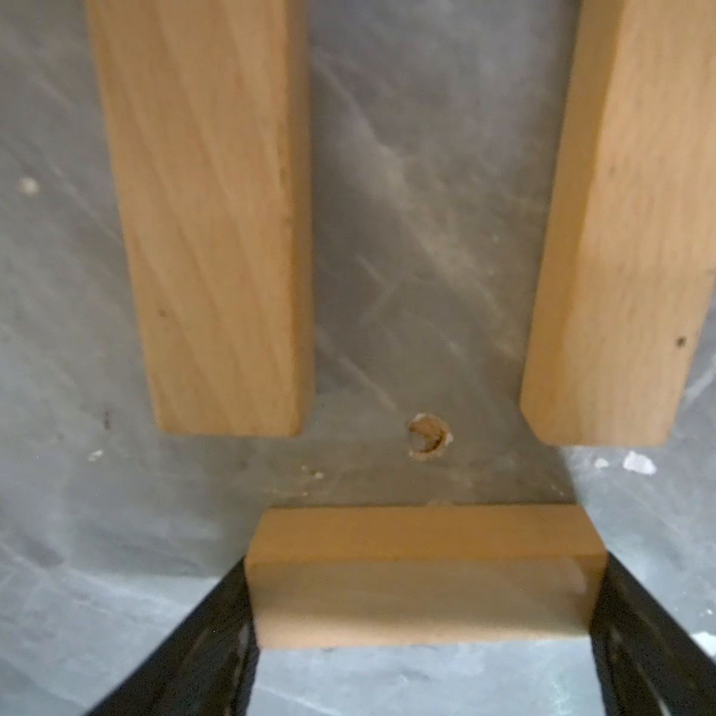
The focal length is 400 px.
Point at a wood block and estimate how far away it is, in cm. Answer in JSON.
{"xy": [484, 573], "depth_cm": 8.1}
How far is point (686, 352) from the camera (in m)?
0.070
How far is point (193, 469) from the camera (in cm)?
9.0
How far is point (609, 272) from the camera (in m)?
0.065
